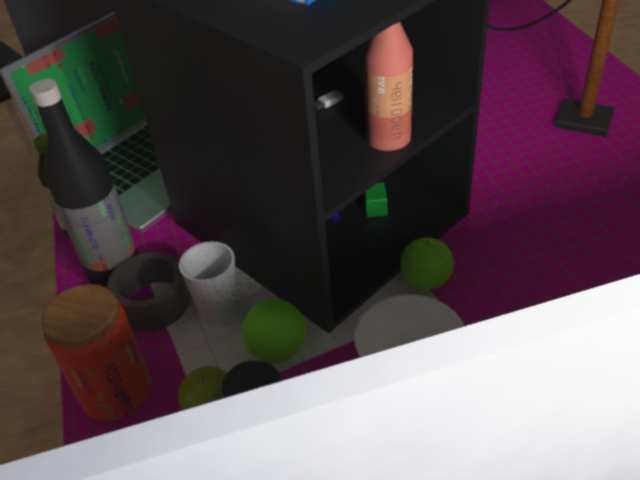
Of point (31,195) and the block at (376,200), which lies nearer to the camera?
The block at (376,200).
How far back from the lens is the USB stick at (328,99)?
90.6 cm.
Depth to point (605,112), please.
116.7 cm.
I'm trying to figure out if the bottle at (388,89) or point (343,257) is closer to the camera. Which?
The bottle at (388,89).
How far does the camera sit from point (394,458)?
39.3 cm.
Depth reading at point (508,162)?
111.4 cm.
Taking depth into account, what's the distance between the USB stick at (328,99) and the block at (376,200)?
17.3 cm.
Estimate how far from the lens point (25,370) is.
179.8 cm.
